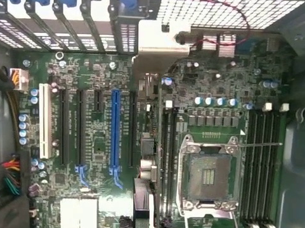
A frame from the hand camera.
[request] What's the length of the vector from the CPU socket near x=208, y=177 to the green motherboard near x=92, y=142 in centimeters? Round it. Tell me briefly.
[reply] It's about 15 cm.
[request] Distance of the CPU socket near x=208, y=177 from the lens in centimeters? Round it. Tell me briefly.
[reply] 31 cm from the camera.
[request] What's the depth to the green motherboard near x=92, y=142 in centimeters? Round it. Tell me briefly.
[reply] Maybe 30 cm.
